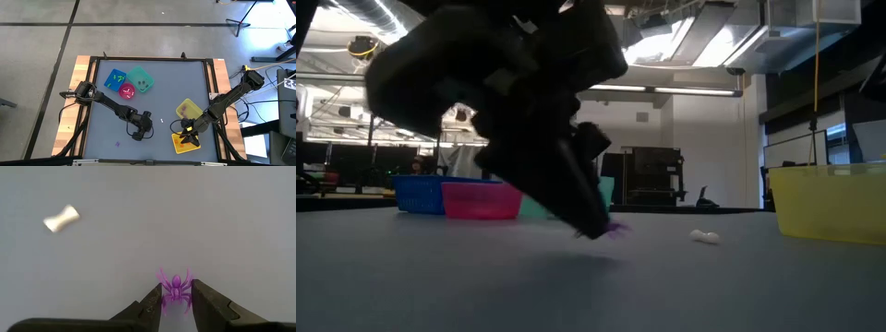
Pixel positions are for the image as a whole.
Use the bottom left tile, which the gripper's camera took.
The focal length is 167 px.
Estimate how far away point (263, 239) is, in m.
0.14
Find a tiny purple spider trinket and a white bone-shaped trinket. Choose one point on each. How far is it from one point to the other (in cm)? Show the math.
Tiny purple spider trinket: at (175, 287), depth ~ 12.0 cm
White bone-shaped trinket: at (62, 218), depth ~ 13.1 cm
Offset in the image plane ~ 10.4 cm
Depth offset = 13.1 - 12.0 = 1.1 cm
Distance = sqrt(offset in the image plane**2 + depth offset**2) = sqrt(10.4**2 + 1.1**2) = 10.5 cm
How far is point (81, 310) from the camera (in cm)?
11.3
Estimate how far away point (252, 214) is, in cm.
14.5
